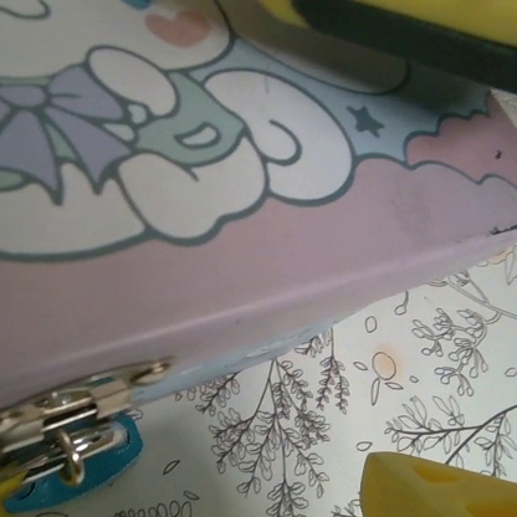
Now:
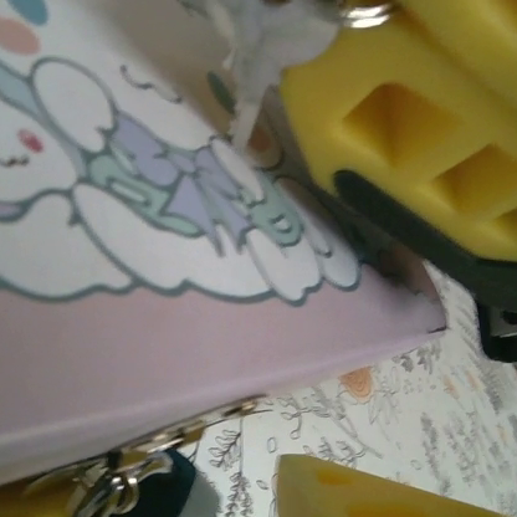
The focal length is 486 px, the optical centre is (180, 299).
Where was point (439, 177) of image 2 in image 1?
out of view
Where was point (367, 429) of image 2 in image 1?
[502, 291]
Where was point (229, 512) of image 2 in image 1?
[321, 396]
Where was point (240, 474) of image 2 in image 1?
[332, 358]
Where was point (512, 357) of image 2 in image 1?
moved
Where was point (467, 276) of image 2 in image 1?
moved
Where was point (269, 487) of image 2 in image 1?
[369, 368]
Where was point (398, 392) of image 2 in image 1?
out of view
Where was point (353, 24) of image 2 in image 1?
out of view
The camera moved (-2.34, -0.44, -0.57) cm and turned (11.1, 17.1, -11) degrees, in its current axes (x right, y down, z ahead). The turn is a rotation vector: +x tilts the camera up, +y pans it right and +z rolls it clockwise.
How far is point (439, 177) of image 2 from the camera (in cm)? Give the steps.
In image 1: out of view, so can't triangulate
Estimated depth: about 6.2 cm
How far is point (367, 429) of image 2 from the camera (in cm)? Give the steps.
In image 1: (502, 291)
Lens distortion: small
Corrected for the turn = (502, 291) rotated by (-11.1, -17.1, 11) degrees = (317, 423)
Parallax in x = 317 - 367 = -50 px
Pixels from centre = 317 - 180 = 137 px
Depth = (focal length * move right - pixels from centre * move ahead) / parallax = (486 * (-2.34) - 137 * (-0.57)) / (-50) = (-1137.24 - (-78.09)) / (-50) = -1059.15 / (-50) = 21.2 cm
